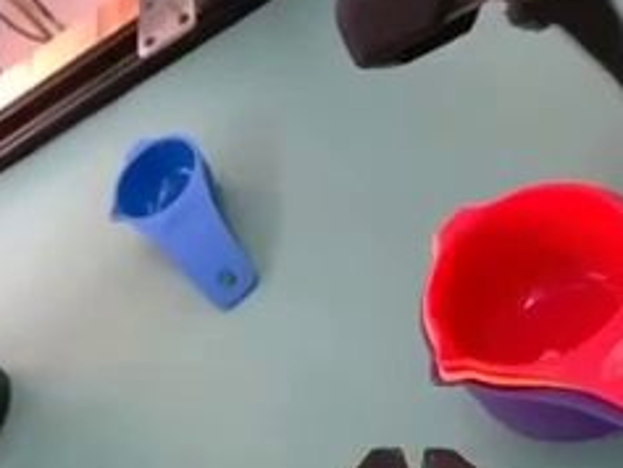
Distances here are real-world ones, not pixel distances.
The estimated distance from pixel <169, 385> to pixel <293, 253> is 9.2 cm.
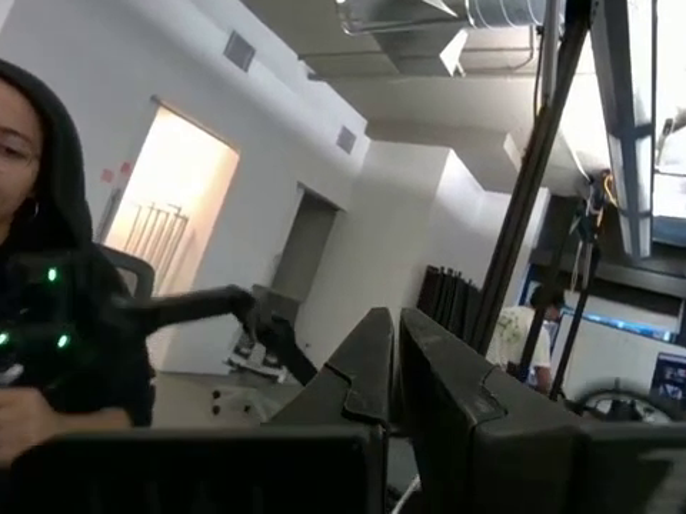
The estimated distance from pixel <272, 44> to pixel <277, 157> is 93.8 cm.
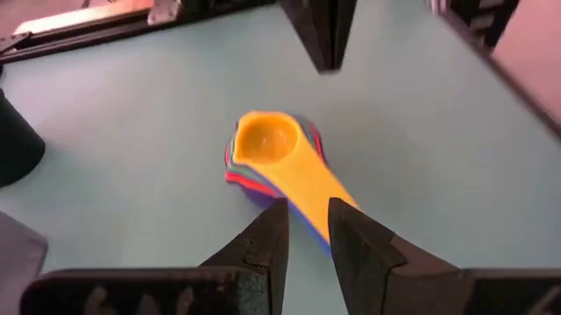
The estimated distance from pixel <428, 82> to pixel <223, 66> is 26.7 cm.
